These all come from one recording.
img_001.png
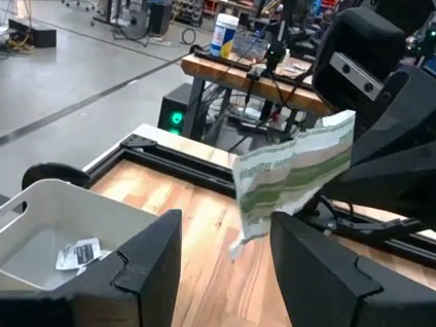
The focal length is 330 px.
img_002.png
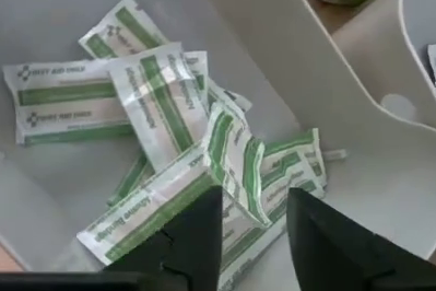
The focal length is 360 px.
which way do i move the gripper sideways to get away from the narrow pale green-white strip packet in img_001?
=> left
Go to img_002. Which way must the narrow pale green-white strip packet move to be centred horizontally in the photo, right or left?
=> right
